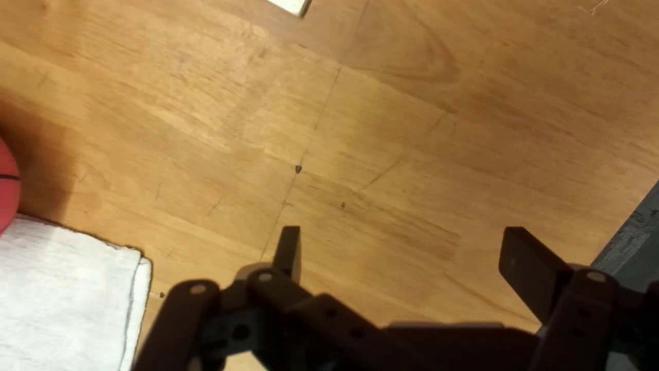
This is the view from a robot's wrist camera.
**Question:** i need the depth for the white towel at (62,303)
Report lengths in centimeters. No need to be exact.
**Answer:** approximately 31 cm

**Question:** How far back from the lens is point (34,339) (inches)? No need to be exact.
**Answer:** approximately 13 in

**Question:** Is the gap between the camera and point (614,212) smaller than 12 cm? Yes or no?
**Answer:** no

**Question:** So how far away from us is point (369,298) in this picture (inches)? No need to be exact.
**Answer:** approximately 12 in

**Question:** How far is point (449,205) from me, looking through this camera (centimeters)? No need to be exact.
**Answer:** approximately 27 cm

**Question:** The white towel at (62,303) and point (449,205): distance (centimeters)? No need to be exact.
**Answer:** approximately 32 cm

